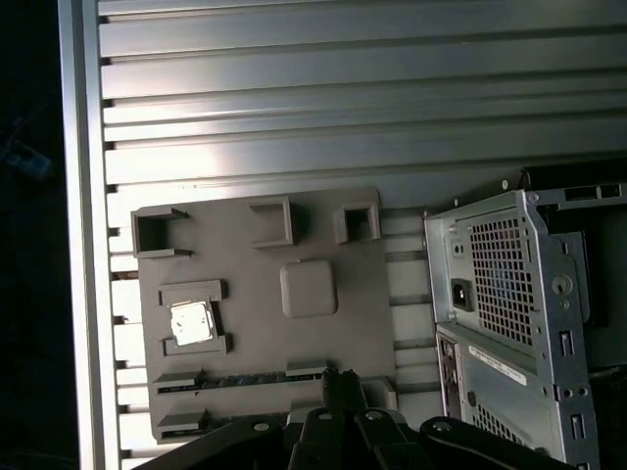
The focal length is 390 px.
The scene depth at the cpu at (191, 324) is 0.329 m.
The grey fixture plate at (246, 339) appears at a camera distance of 0.341 m.
The camera sees pixel (339, 223) at a depth of 0.318 m.
The distance from the camera to the ribbed tabletop at (294, 97) is 0.356 m.
The depth of pixel (53, 396) is 1.150 m.
